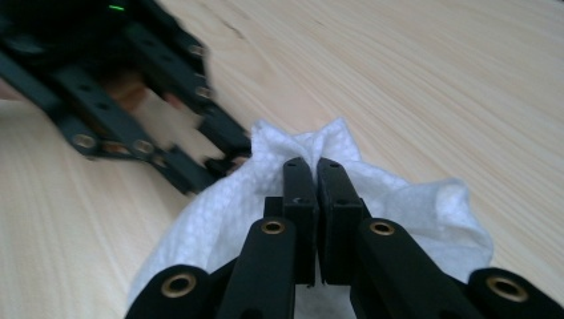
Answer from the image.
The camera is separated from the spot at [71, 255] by 0.167 meters.
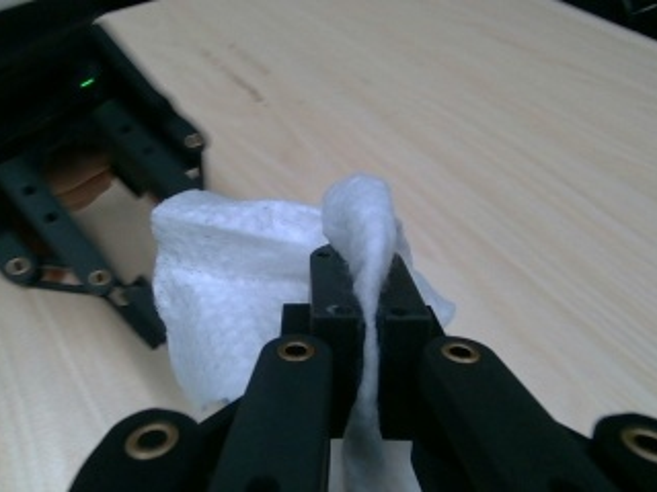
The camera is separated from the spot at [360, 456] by 0.079 meters.
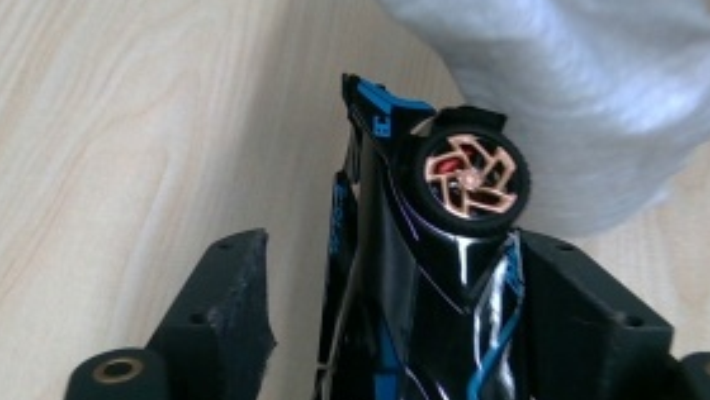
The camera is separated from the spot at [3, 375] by 0.143 meters.
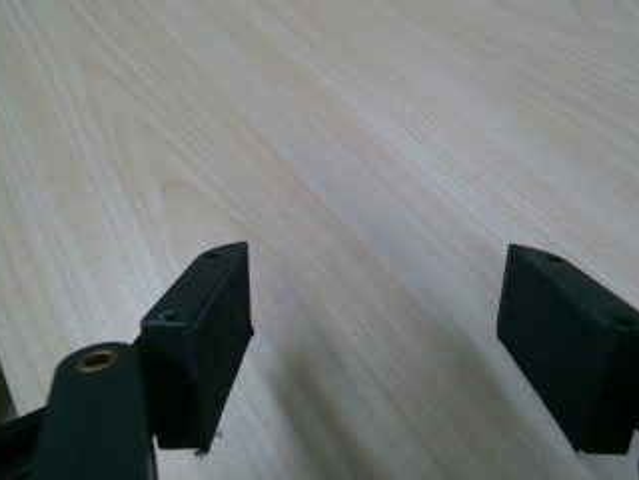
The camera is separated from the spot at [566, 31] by 0.164 meters.
